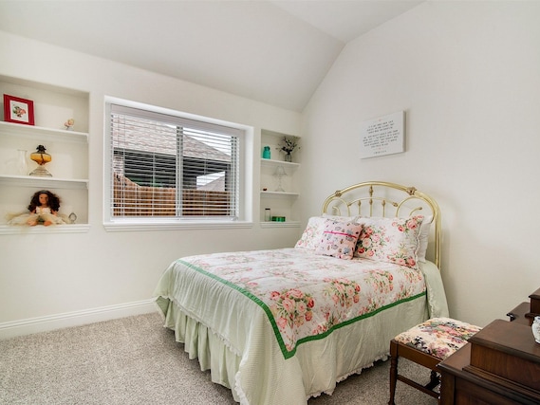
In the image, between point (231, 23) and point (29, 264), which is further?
point (231, 23)

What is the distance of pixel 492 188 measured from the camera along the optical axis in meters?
2.33

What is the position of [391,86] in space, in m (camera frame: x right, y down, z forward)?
(1.26, -1.20, 3.01)

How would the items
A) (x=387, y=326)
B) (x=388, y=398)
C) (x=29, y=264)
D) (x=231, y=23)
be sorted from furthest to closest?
(x=231, y=23) > (x=29, y=264) > (x=387, y=326) > (x=388, y=398)

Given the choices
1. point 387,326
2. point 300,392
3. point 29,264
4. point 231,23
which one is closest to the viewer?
point 300,392

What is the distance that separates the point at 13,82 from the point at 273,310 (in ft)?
9.36

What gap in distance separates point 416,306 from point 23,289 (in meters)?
3.15

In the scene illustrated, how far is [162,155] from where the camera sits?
3255 mm

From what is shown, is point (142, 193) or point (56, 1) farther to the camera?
point (142, 193)

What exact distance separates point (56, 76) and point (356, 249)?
3.03 m

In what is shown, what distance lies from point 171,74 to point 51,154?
1.40 metres

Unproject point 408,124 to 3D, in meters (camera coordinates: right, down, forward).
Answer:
(1.37, -0.77, 2.87)

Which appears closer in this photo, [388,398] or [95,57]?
[388,398]

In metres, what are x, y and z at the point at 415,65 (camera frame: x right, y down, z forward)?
(1.40, -1.32, 2.82)

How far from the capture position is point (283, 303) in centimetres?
145

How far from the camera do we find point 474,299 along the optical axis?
2.41m

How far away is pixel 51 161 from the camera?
8.45ft

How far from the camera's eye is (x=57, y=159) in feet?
8.55

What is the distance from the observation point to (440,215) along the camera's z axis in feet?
8.58

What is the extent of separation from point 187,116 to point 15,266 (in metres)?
2.13

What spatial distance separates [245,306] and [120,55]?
2638mm

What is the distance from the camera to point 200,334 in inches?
72.9

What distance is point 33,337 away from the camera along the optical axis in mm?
2290
